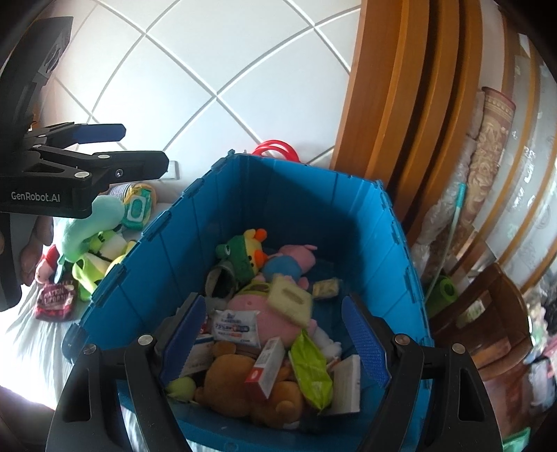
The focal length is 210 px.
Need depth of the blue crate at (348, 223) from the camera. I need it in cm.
59.3 centimeters
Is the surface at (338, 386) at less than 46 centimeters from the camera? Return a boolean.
true
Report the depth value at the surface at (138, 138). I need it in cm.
68.3 centimeters
